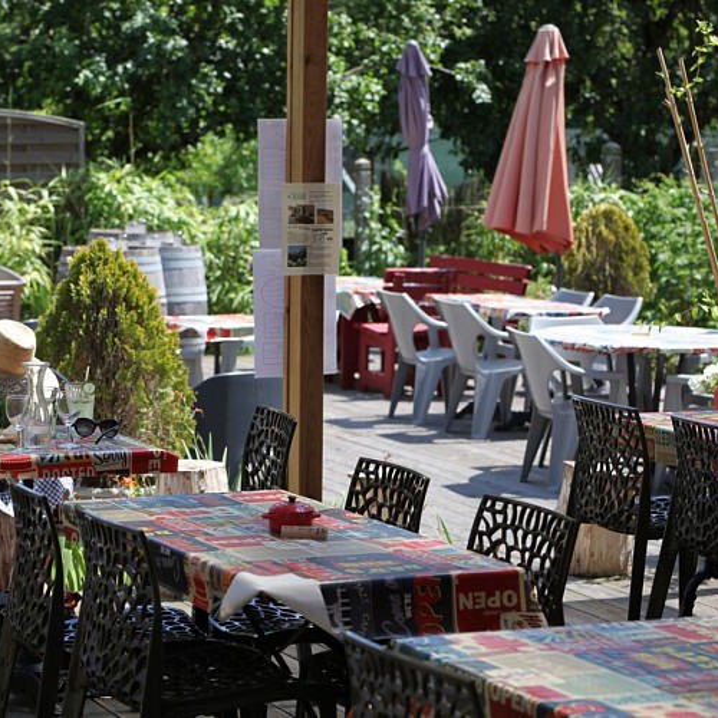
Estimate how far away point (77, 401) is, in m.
5.707
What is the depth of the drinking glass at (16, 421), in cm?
559.0
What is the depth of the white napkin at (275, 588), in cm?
369.9
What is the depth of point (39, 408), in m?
5.645
